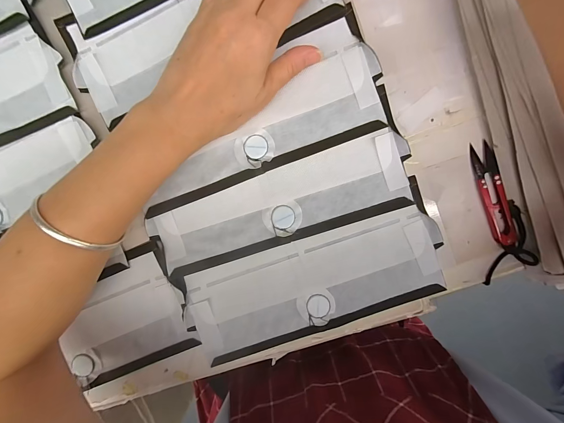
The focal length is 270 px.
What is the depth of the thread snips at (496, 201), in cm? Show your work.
Edges: (483, 141), (514, 247)
Real size ≈ 10.9 cm
Apparent size = √((514 - 483)² + (247 - 141)²) = 110 px
Depth = focal length · real size / apparent size = 270 · 10.9 / 110 = 26.8 cm
